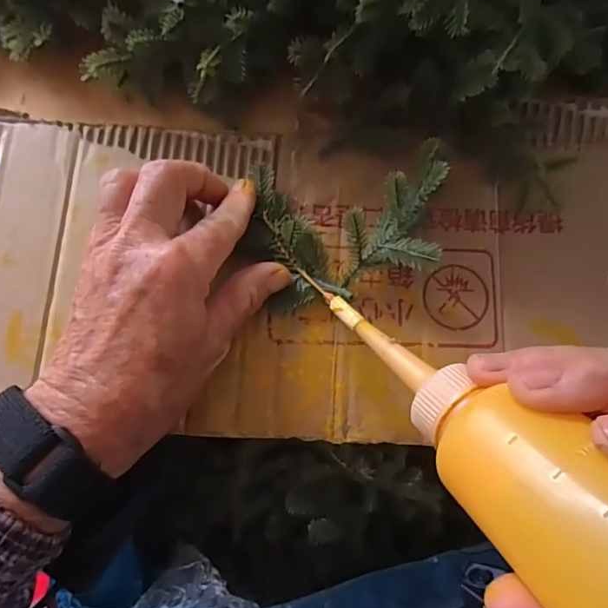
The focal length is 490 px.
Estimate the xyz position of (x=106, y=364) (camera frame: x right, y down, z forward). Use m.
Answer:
(-0.079, 0.024, 0.195)

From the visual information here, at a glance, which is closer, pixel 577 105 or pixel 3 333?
pixel 3 333

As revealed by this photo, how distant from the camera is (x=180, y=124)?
0.953 feet

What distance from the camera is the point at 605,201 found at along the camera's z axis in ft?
0.884

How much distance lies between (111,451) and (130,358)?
0.124 ft

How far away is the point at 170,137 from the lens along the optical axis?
0.936ft

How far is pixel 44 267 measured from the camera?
0.264 m

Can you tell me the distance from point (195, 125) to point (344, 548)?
1.003 feet

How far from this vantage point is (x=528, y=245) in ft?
0.878

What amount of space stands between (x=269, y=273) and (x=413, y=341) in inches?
3.30

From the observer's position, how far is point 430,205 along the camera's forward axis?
0.273 metres

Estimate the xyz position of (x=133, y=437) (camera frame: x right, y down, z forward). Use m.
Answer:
(-0.070, 0.055, 0.197)

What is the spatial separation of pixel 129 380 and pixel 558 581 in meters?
0.159

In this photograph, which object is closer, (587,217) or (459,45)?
(459,45)

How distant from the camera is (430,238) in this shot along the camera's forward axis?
269mm

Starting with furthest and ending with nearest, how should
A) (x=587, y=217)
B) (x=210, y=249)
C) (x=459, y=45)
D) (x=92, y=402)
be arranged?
(x=587, y=217) > (x=459, y=45) > (x=210, y=249) > (x=92, y=402)

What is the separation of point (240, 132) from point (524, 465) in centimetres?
23.2

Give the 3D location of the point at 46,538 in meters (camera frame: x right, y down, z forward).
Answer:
(-0.098, 0.089, 0.182)

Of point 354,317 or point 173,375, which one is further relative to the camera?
point 354,317

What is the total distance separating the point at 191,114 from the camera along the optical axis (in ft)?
0.954

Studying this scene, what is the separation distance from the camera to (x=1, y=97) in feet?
0.978

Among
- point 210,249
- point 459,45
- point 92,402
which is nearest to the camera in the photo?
point 92,402

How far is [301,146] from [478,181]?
10.2 centimetres
